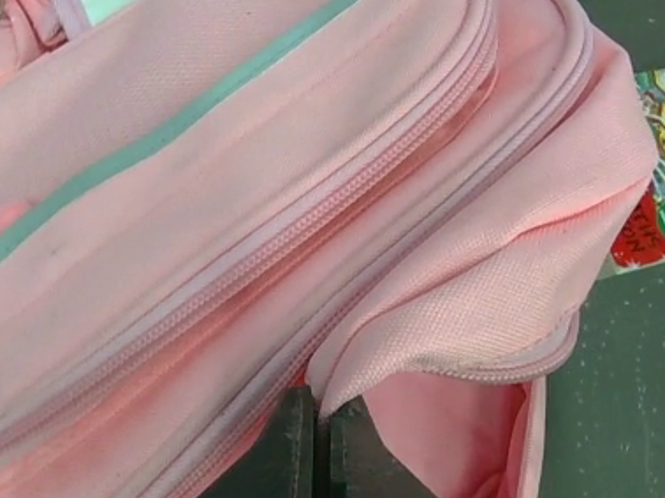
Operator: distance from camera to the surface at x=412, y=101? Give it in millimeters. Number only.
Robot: 165
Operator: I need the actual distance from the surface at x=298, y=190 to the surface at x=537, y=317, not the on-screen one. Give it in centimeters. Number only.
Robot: 6.0
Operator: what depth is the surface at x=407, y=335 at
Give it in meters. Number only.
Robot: 0.136
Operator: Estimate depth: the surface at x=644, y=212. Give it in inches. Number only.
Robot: 17.8
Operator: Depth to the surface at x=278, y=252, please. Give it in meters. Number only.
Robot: 0.158
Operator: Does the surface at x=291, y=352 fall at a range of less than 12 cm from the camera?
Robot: No.
